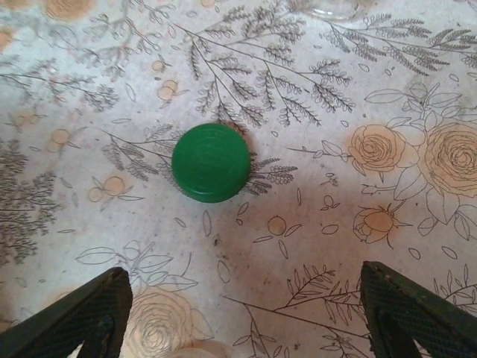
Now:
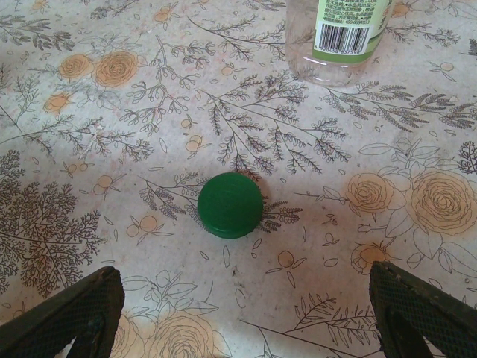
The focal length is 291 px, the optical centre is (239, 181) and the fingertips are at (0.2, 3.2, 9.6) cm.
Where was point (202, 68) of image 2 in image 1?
out of view
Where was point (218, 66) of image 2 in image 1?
out of view
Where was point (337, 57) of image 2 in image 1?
out of view
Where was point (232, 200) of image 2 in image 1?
[213, 157]
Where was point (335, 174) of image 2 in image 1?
[337, 126]
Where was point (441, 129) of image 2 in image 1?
[464, 72]
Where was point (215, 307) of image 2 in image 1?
[194, 282]
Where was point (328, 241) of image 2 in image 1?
[327, 204]
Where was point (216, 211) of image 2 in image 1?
[194, 170]
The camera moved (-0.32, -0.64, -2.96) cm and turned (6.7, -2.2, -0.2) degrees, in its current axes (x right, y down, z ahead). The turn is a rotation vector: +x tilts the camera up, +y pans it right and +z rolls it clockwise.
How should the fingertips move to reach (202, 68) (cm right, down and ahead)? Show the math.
Match in image 1: out of view, so can't triangulate
Estimated depth ≈ 23.1 cm
Right of the camera = (x − centre x) × depth / focal length = (202 − 239) × 23.1 / 291 = -2.9 cm
Down from the camera = (y − centre y) × depth / focal length = (68 − 181) × 23.1 / 291 = -9.0 cm
Offset = (right, down, depth) − fingertips = (-2.9, -9.0, 23.1) − (0.2, 3.2, 9.6) = (-3.1, -12.2, 13.5) cm
Is that point where the fingertips would close? no
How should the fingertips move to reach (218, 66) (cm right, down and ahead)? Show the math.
Match in image 1: out of view, so can't triangulate
Estimated depth ≈ 23.1 cm
Right of the camera = (x − centre x) × depth / focal length = (218 − 239) × 23.1 / 291 = -1.7 cm
Down from the camera = (y − centre y) × depth / focal length = (66 − 181) × 23.1 / 291 = -9.1 cm
Offset = (right, down, depth) − fingertips = (-1.7, -9.1, 23.1) − (0.2, 3.2, 9.6) = (-1.9, -12.3, 13.5) cm
Is that point where the fingertips would close? no
